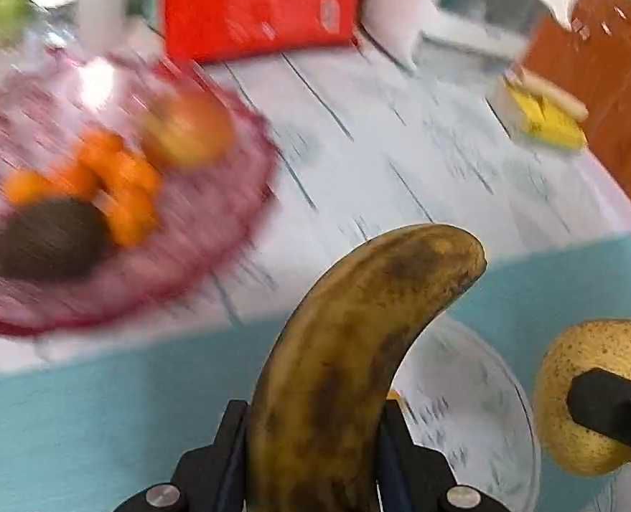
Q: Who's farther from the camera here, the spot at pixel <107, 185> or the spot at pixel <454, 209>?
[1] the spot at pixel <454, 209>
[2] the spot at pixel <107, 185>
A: 1
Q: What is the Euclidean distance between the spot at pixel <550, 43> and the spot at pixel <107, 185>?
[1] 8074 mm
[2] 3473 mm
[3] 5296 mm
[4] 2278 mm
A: 4
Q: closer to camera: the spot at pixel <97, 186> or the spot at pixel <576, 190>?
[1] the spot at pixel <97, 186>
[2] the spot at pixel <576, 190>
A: 1
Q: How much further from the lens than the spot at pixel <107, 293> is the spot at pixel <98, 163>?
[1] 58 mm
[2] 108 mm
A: 1
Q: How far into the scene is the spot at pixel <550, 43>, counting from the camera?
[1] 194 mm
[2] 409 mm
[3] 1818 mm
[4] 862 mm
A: 3
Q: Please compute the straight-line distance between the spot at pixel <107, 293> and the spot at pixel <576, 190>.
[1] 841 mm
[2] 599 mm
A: 2
